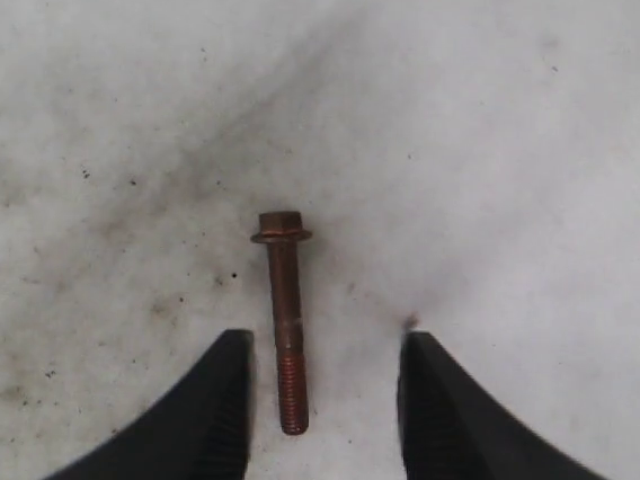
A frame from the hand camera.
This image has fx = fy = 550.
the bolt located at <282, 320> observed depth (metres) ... 0.174
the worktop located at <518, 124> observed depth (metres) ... 0.202
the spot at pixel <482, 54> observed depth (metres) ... 0.198
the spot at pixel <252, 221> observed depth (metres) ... 0.180
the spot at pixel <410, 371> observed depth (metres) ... 0.107
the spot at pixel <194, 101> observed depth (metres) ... 0.175
